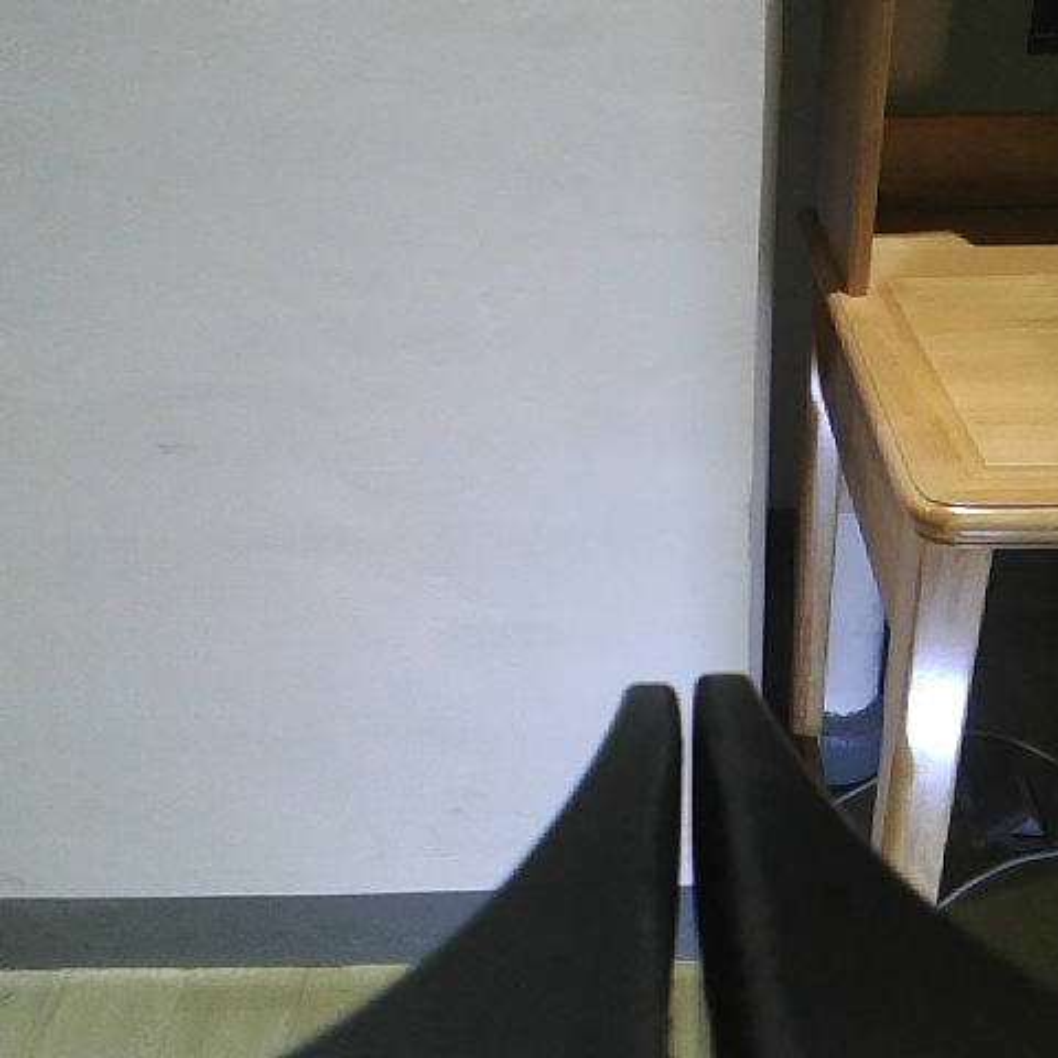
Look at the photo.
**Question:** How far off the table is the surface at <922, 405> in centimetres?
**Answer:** 0.0 centimetres

